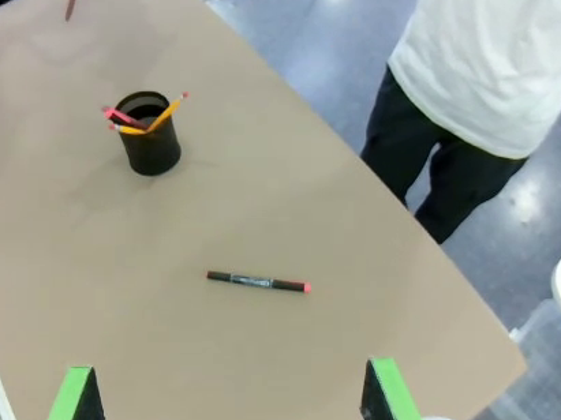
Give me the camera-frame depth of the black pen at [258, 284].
The black pen at [258, 284] sits about 0.627 m away.
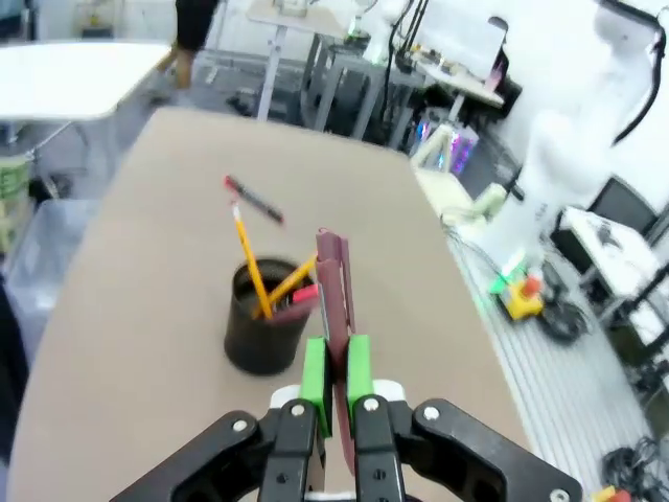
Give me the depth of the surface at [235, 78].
The surface at [235, 78] sits about 3.418 m away.
